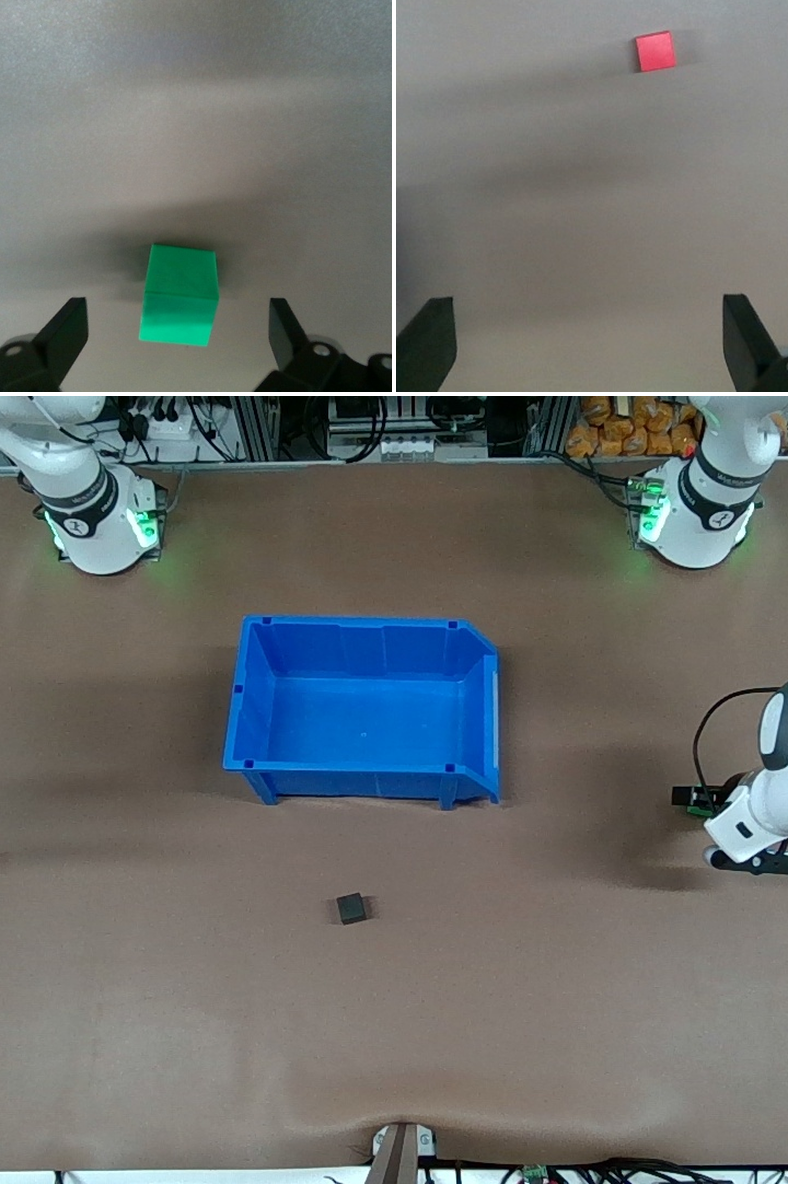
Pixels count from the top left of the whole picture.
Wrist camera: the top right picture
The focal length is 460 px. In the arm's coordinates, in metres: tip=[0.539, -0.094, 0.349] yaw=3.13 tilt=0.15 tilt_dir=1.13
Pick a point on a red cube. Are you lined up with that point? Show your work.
Red cube: pixel (654, 51)
Where the gripper would land: (627, 111)
Gap right in the picture ≈ 0.028 m
Gap up in the picture ≈ 0.068 m
Picture right, in the arm's axes = (cos(yaw), sin(yaw)) = (cos(3.13), sin(3.13)) = (-1.000, 0.012)
Picture up, in the arm's axes = (-sin(yaw), cos(yaw)) = (-0.012, -1.000)
Move = gap right × picture right + gap up × picture up = 0.028 × (-1.000, 0.012) + 0.068 × (-0.012, -1.000) = (-0.029, -0.068) m
Goal = tip + move = (0.539, -0.094) + (-0.029, -0.068) = (0.510, -0.162) m
Length of the move = √((-0.029)² + (-0.068)²) = 0.074 m
Lined up (within 0.02 m)? 0.074 ≥ 0.02, so no
